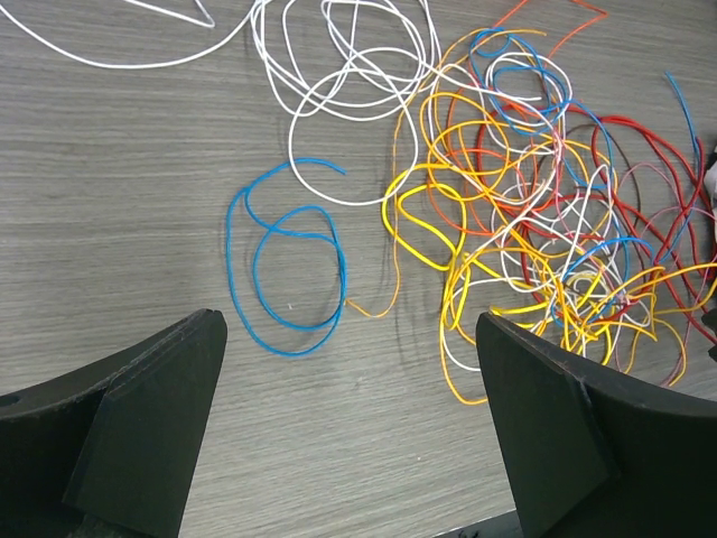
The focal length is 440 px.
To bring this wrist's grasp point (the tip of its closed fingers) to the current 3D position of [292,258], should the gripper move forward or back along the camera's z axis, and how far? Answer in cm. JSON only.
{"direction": "forward", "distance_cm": 14.1}

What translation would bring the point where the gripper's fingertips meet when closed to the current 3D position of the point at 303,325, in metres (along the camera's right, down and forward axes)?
(-0.034, 0.017, 0.140)

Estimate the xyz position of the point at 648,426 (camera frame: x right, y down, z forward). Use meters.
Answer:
(0.042, 0.023, 0.064)

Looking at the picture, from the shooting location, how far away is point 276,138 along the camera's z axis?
11.50 inches

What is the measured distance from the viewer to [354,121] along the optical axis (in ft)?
1.032

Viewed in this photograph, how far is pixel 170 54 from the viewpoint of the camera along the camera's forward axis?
0.890 ft

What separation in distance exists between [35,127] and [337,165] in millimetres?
178

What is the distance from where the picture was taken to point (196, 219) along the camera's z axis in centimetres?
27.0

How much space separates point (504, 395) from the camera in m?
0.123

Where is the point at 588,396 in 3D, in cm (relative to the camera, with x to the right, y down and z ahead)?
(4.2, 2.3, 8.1)

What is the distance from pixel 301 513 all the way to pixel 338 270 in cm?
15.9

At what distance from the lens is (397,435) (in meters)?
0.309

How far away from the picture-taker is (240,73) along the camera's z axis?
11.27 inches

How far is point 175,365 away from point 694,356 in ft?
1.650

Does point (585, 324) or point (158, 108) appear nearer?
point (158, 108)

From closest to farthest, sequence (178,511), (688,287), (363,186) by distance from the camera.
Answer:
(178,511) → (363,186) → (688,287)

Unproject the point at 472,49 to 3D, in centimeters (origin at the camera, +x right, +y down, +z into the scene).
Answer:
(9.2, -18.1, 35.7)

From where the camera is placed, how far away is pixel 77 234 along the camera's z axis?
24.5cm

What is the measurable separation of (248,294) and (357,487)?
0.149m

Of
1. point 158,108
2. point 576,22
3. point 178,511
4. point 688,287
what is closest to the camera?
point 178,511

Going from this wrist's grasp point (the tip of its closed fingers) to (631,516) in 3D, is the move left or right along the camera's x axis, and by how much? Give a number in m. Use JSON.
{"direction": "right", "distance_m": 0.048}

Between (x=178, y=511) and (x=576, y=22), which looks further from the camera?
(x=576, y=22)

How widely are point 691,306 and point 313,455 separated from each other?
40.5cm

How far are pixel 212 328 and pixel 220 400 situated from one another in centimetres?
14.8

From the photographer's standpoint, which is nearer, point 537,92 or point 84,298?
point 84,298

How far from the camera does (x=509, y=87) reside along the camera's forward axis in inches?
14.64

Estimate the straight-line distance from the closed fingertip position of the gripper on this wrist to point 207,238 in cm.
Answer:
15.7
